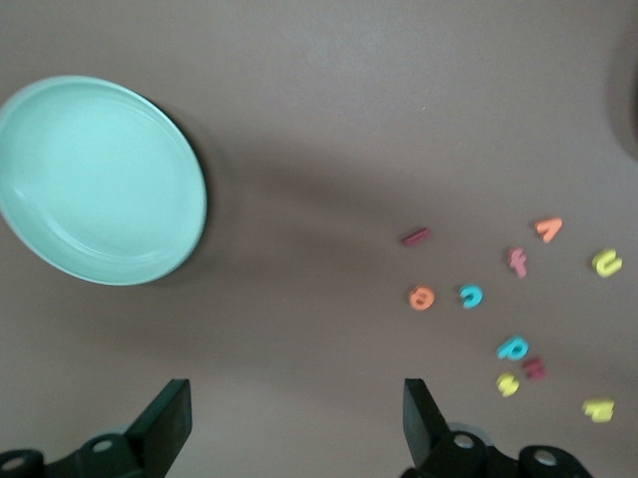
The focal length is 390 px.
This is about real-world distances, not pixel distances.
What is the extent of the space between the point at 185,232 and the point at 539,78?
366mm

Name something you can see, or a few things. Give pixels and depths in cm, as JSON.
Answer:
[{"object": "green plate", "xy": [96, 178], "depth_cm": 37.8}]

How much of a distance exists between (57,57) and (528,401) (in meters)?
0.635

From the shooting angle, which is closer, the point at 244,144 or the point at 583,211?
the point at 244,144

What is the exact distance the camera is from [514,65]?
0.347 m

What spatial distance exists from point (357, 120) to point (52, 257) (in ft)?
1.090

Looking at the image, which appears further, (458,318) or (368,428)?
(368,428)

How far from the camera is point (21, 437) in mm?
500

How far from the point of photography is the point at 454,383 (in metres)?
0.473

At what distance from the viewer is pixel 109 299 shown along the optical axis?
0.429 m

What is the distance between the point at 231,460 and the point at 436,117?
0.496 m

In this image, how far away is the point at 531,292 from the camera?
0.429 meters

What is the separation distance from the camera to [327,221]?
15.69 inches

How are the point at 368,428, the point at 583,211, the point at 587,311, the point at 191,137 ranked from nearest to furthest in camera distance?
the point at 191,137
the point at 583,211
the point at 587,311
the point at 368,428

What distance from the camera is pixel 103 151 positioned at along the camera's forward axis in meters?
0.369

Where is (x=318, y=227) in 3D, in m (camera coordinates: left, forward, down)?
(0.004, 0.401, -0.016)

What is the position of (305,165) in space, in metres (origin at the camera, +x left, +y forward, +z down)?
(0.016, 0.379, -0.076)

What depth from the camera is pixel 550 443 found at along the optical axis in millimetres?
509
